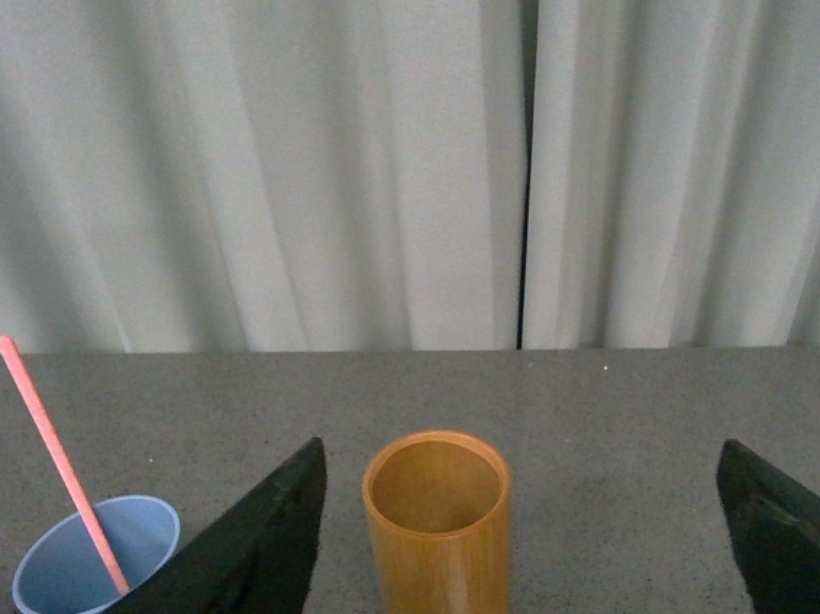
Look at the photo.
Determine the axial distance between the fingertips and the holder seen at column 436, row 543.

11.7 centimetres

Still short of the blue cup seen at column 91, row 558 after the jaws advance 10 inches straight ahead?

no

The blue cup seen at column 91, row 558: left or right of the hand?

left

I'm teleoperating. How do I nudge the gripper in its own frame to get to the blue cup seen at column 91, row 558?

23.1 centimetres left / 22.1 centimetres down / 14.9 centimetres forward

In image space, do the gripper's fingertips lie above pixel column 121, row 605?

yes

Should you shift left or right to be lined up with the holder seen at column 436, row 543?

left

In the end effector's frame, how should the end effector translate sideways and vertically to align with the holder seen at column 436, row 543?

2.2 centimetres left / 16.6 centimetres down

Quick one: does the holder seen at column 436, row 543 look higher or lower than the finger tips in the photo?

lower

